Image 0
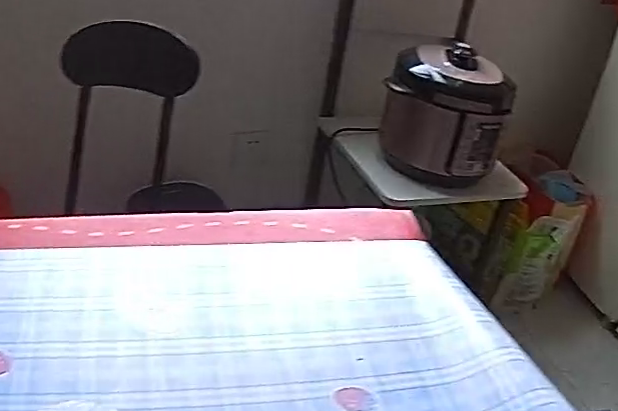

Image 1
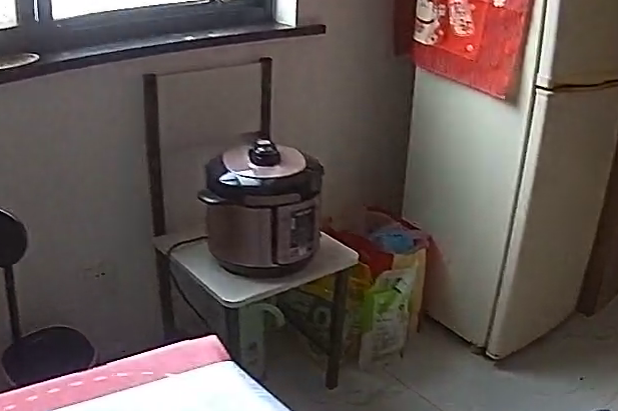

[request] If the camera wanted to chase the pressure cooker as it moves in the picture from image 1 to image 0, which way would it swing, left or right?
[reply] right
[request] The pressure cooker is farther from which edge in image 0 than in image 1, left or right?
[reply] left
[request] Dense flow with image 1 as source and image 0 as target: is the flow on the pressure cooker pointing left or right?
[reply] right
